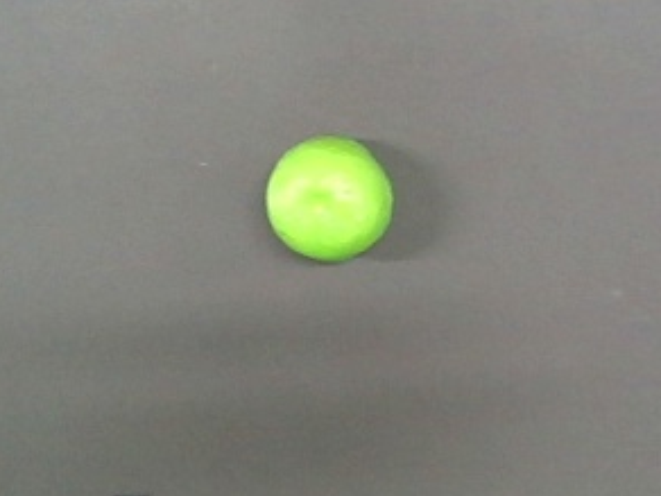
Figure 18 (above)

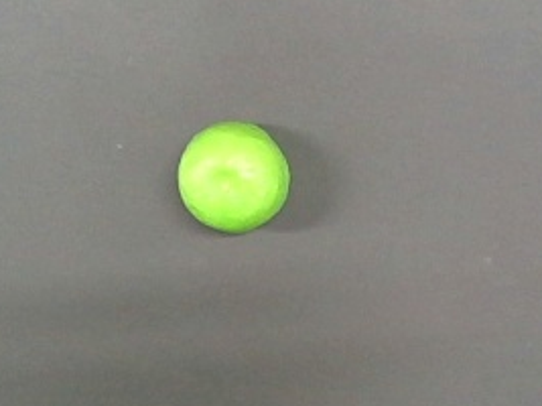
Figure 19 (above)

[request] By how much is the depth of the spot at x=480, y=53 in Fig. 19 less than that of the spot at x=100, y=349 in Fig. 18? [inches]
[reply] 3.6 inches.
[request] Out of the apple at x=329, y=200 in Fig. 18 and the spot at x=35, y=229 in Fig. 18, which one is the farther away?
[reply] The spot at x=35, y=229 in Fig. 18.
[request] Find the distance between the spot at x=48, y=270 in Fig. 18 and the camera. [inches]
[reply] 25.4 inches.
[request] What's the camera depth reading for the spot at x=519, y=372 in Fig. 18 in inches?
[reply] 23.5 inches.
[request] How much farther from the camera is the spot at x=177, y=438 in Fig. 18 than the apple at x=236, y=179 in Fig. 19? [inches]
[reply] 4.8 inches.
